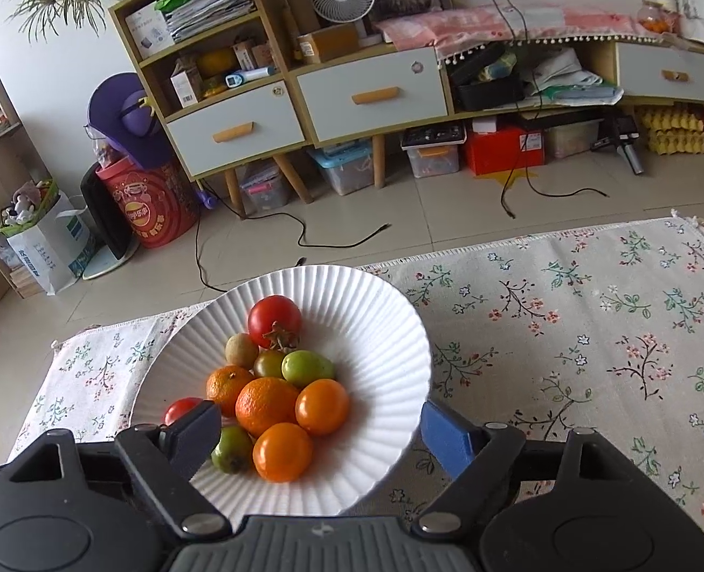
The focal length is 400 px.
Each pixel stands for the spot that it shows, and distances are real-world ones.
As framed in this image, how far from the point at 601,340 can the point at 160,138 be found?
48.50 inches

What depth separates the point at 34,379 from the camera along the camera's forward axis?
928 millimetres

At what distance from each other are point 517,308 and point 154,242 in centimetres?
125.7

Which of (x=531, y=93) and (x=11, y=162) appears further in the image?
(x=11, y=162)

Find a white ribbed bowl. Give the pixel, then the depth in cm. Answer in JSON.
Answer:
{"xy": [389, 334], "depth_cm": 24.6}

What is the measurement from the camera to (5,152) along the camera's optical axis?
3.687ft

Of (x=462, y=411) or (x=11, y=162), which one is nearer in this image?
(x=462, y=411)

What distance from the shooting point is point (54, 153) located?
4.053 feet

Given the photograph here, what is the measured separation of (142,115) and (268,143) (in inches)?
16.01

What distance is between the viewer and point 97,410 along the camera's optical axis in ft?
1.015

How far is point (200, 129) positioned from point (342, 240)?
0.495 metres

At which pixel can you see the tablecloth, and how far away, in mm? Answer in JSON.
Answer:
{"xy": [593, 334], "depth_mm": 245}

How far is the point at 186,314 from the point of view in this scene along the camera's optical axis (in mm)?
377

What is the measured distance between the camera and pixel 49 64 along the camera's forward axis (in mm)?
966

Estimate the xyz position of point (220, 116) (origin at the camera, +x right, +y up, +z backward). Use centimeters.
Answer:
(-33.9, 45.5, -96.0)

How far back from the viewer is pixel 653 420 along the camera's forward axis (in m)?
0.184

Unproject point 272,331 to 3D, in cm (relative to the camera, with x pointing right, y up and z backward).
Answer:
(-5.3, -3.0, -26.2)

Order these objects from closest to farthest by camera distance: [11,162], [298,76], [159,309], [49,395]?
[49,395] < [298,76] < [159,309] < [11,162]

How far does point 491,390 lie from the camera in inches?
9.42
